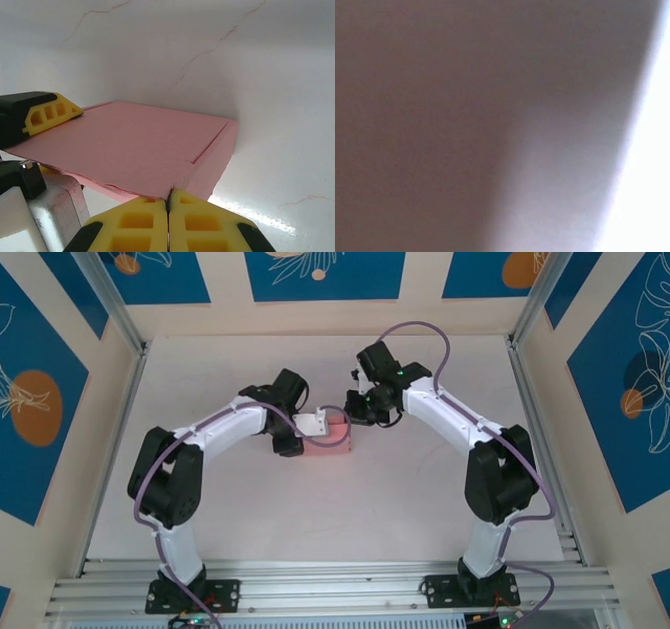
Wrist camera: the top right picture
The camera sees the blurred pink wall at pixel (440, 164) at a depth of 2.0 inches.
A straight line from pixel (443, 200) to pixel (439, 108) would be 0.5 inches long.
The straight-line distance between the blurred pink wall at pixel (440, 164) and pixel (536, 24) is 0.9 inches.
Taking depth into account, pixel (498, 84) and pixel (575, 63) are 0.4 inches apart.
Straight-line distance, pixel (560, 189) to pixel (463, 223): 0.6 inches.
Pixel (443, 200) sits 2.0 inches from the camera.
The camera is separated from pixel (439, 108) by 1.9 inches.
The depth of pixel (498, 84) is 1.9 inches.
